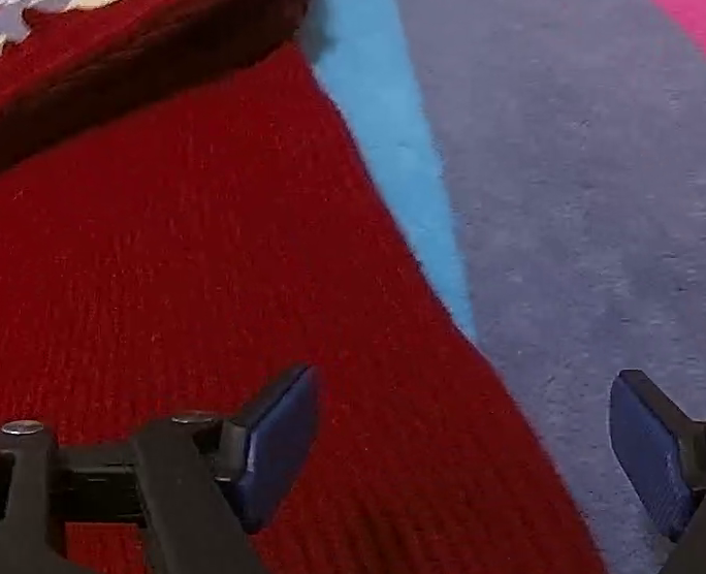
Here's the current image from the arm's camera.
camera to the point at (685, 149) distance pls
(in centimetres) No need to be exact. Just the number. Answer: 26
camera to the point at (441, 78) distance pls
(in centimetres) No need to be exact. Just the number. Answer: 34
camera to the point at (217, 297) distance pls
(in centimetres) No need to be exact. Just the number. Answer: 24
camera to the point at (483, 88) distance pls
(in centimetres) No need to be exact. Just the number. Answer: 33
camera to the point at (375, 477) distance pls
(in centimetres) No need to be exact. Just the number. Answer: 18
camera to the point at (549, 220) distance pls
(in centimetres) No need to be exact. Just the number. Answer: 25
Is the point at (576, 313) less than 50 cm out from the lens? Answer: yes
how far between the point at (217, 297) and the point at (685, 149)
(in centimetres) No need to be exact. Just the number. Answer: 17
